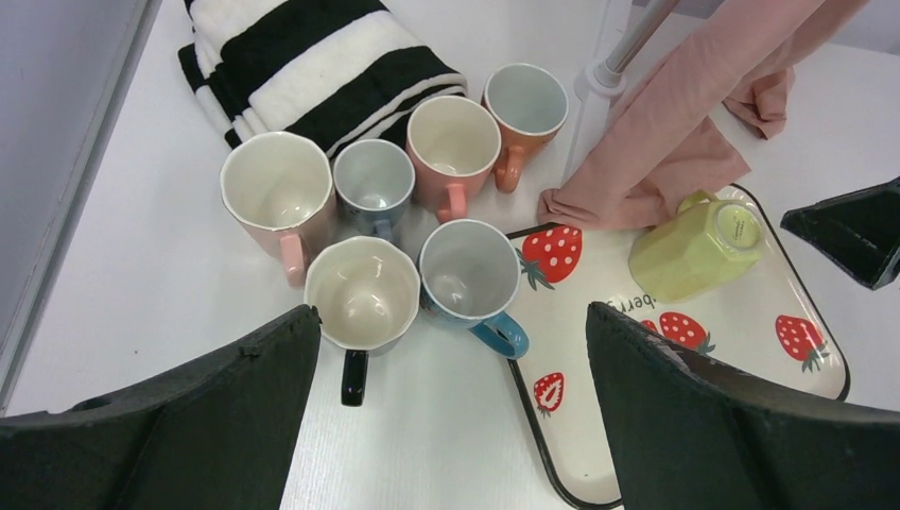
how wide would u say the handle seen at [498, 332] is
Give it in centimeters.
4.0 cm

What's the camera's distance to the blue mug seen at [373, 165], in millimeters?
408 mm

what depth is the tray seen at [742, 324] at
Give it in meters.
0.489 m

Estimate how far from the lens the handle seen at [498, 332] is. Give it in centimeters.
37.1 cm

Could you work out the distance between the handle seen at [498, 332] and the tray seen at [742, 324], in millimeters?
298 mm

